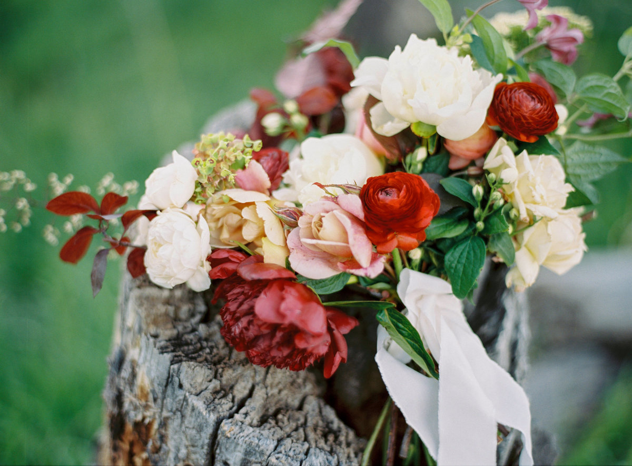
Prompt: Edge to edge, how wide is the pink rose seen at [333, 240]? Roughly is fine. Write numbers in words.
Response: Sixty-seven millimetres

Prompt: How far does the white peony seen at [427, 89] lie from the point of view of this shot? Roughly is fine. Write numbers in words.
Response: Four hundred forty-one millimetres

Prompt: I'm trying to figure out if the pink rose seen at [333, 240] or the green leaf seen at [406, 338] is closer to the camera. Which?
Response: The pink rose

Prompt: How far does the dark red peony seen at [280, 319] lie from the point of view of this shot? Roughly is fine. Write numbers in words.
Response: Three hundred ninety-four millimetres

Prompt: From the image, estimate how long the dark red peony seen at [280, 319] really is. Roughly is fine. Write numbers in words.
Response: One hundred nine millimetres

